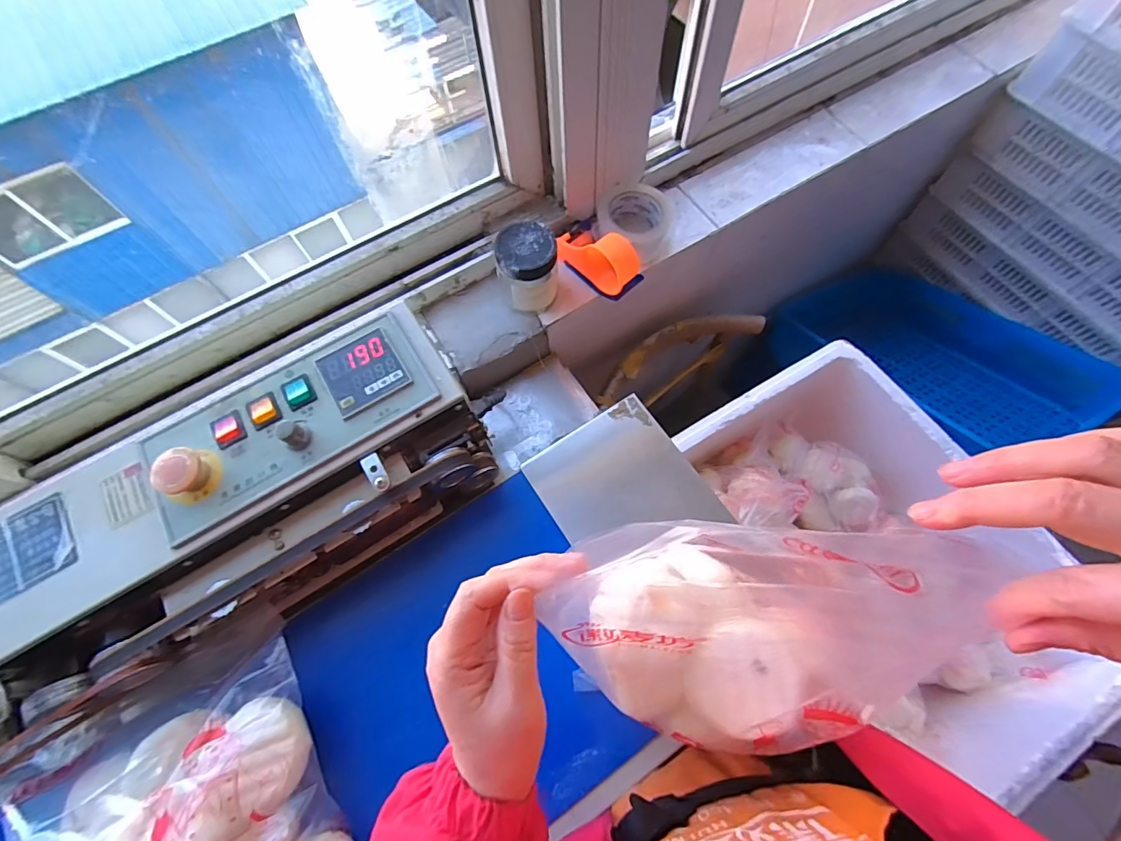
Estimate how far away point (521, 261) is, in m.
0.629
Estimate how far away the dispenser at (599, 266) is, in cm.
68.9
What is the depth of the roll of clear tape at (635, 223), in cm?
73.2
